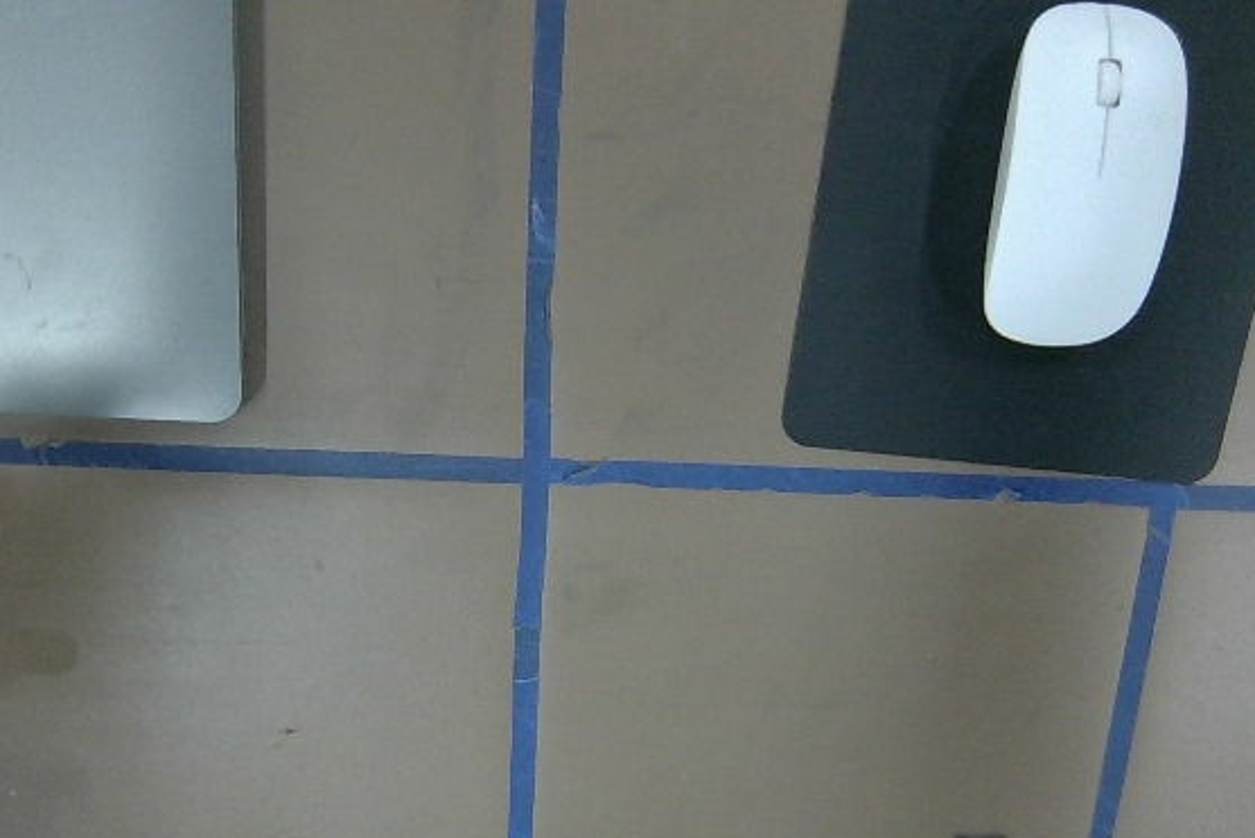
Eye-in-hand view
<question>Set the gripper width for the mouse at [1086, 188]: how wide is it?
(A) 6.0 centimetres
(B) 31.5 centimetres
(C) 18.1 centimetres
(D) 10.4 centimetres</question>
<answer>(A)</answer>
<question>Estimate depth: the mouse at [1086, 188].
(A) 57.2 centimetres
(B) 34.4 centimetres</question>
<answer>(B)</answer>
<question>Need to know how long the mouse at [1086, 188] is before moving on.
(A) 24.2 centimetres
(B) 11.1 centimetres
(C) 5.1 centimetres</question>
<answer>(B)</answer>
